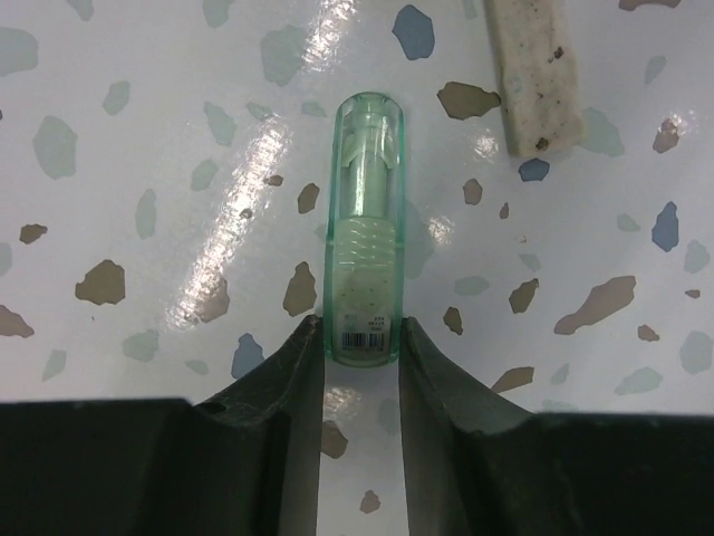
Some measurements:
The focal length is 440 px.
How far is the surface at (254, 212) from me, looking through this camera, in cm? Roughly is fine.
Around 15 centimeters.
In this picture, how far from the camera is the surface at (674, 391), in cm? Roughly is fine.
The camera is 16 centimeters from the surface at (674, 391).
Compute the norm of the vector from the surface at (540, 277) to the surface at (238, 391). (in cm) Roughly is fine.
Approximately 11 centimeters.
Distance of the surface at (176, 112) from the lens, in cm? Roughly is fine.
Its depth is about 14 centimeters.
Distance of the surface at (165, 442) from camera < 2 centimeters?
No.
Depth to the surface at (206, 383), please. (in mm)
159 millimeters or so.
